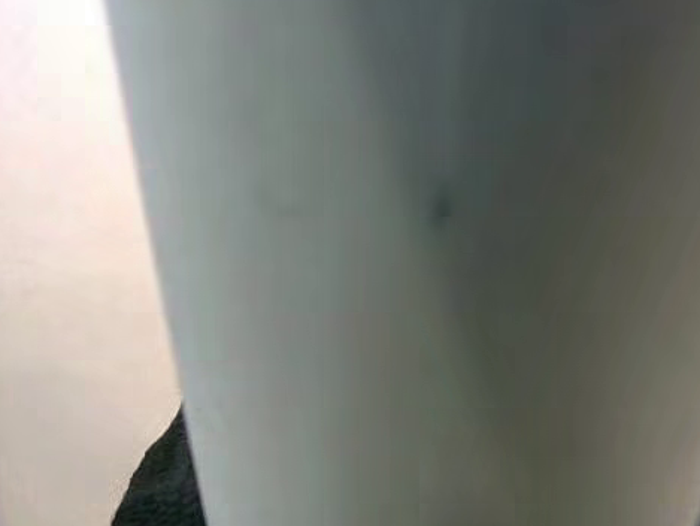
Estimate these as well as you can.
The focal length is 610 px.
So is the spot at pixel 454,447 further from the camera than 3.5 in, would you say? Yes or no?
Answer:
No.
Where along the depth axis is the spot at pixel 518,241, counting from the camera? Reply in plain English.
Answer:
Around 1.9 in.
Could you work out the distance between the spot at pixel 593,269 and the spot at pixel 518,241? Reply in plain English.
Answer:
Roughly 0.3 in in a straight line.
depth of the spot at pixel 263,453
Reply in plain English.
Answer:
The camera is 2.3 in from the spot at pixel 263,453.
